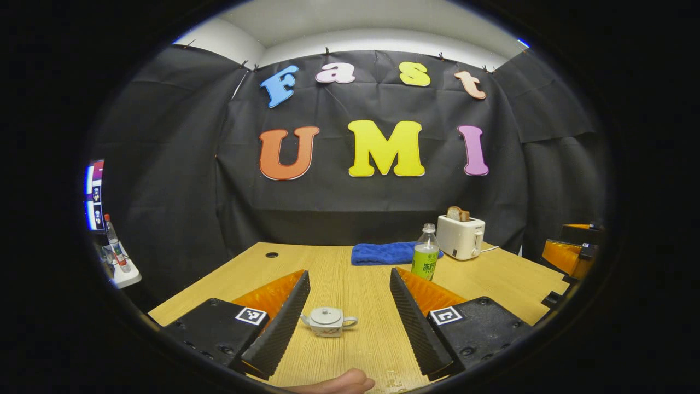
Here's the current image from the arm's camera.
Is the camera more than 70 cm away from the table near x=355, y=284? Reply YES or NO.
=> NO
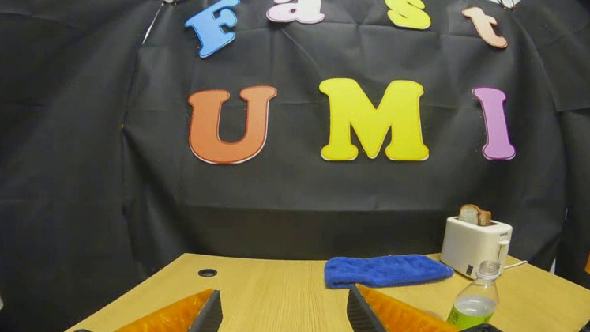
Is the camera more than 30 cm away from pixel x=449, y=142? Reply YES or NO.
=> YES
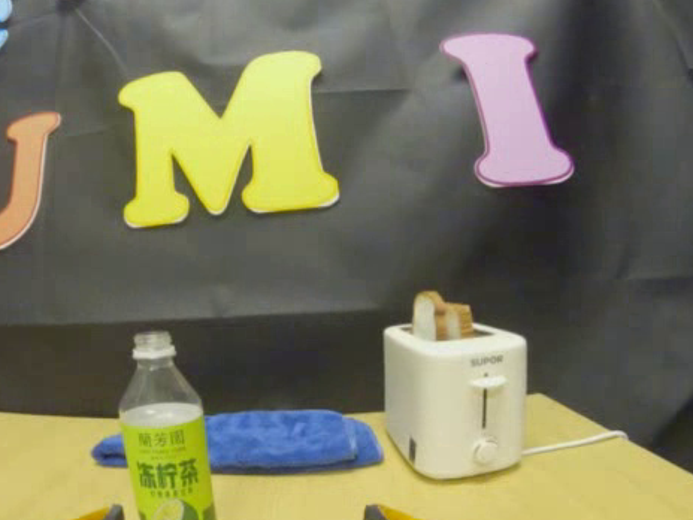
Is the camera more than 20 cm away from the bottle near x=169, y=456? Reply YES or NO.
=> YES
